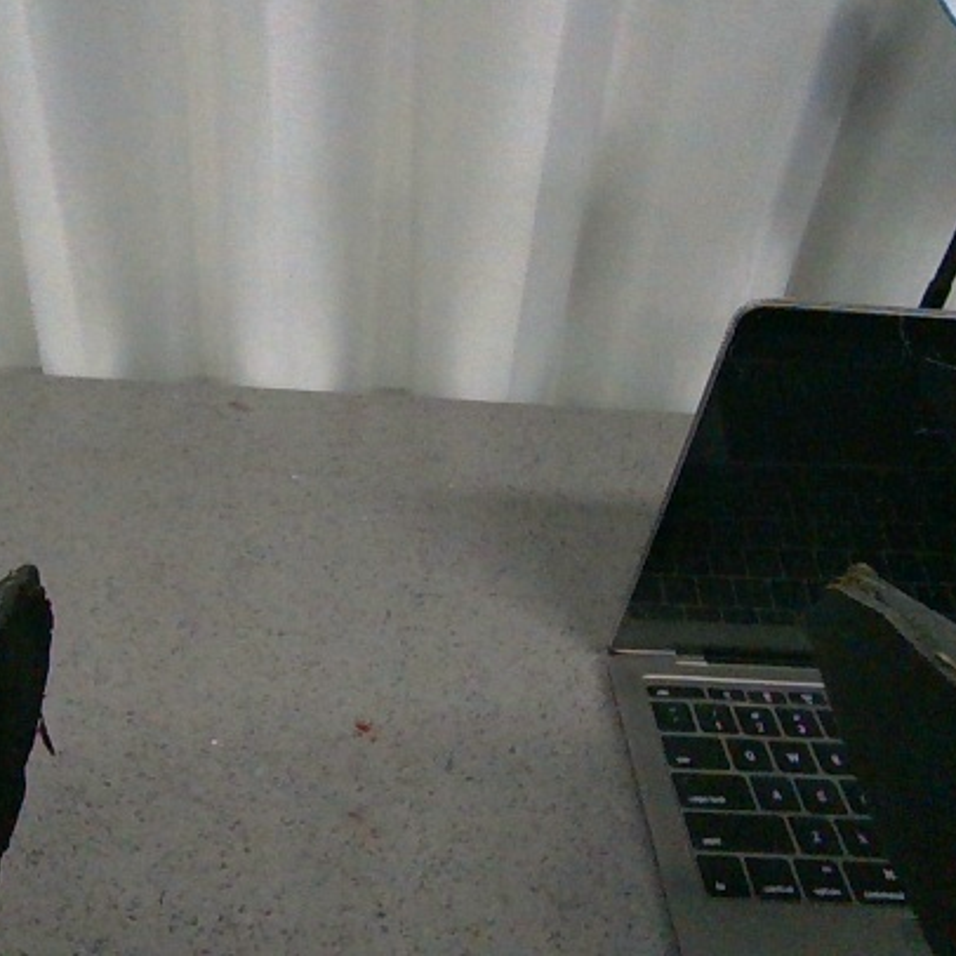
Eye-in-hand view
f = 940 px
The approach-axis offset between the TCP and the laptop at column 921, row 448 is 23.0 cm.
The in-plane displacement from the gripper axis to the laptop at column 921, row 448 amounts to 21.7 cm right and 12.8 cm down.
